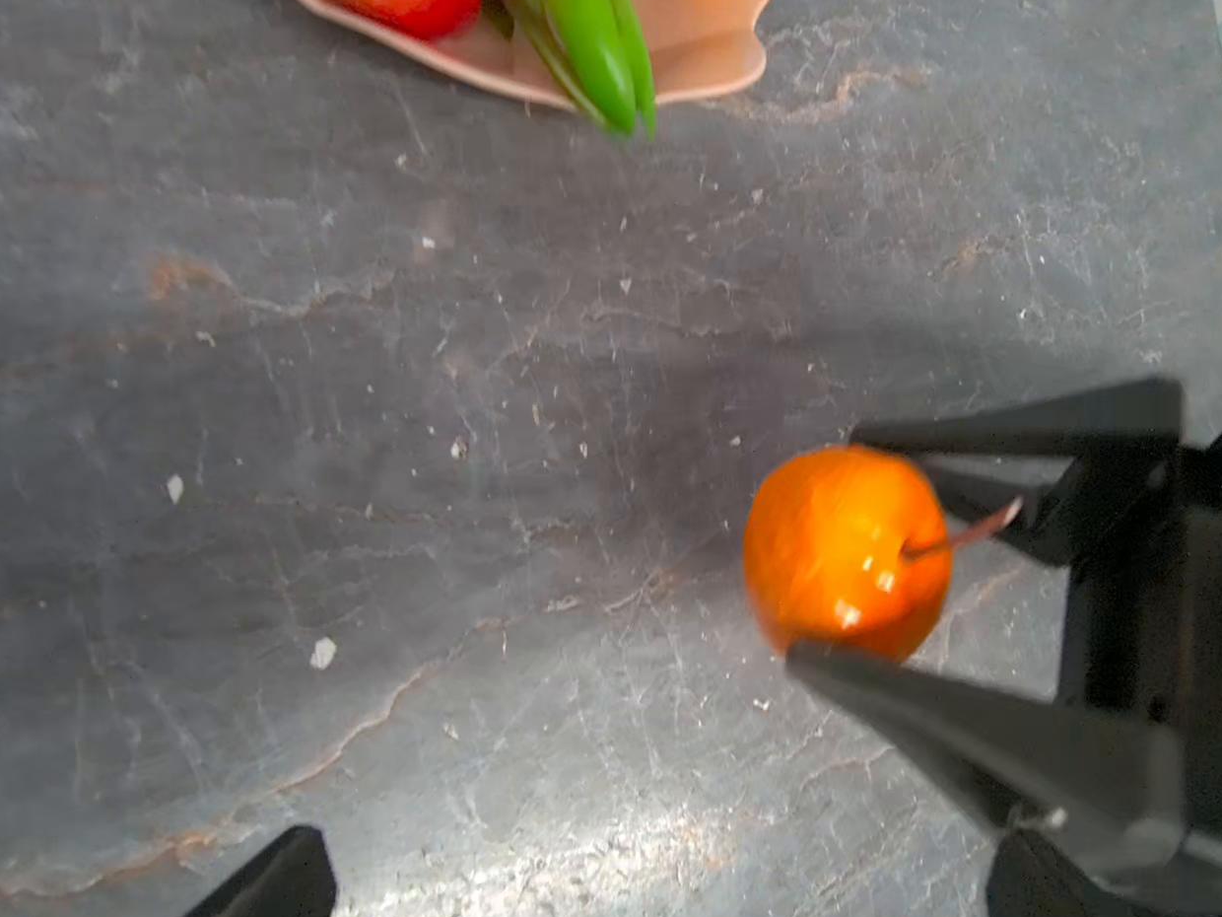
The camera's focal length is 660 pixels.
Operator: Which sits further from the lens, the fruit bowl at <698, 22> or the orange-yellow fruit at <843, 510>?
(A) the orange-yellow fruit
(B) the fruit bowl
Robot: B
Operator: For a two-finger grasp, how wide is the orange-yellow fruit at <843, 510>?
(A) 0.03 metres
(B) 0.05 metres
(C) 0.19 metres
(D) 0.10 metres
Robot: B
